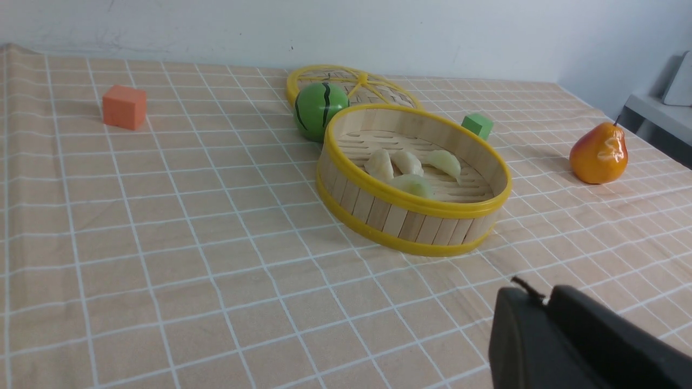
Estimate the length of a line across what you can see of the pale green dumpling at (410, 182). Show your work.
Actual size ~ 4.8 cm
Edges: (393, 177), (432, 190)
Size in the image = sqrt((432 - 393)**2 + (190 - 177)**2) = 41 px
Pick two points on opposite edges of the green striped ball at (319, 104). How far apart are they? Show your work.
Actual size ~ 7.5 cm
Edges: (300, 131), (334, 85)
Size in the image = sqrt((334 - 300)**2 + (131 - 85)**2) = 57 px
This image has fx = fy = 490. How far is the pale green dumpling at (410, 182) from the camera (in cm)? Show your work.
Distance from the camera = focal length * actual size / size in the image = 490 * 4.8 / 41 = 57.4 cm
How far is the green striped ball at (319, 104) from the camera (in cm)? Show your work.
Distance from the camera = focal length * actual size / size in the image = 490 * 7.5 / 57 = 64.5 cm
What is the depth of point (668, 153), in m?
1.300
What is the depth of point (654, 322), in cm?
54.1
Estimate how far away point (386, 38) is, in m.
0.890
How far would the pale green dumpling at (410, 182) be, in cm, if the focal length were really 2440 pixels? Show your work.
Distance from the camera = focal length * actual size / size in the image = 2440 * 4.8 / 41 = 285.7 cm
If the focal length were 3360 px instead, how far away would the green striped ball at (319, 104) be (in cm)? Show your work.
Distance from the camera = focal length * actual size / size in the image = 3360 * 7.5 / 57 = 442.1 cm
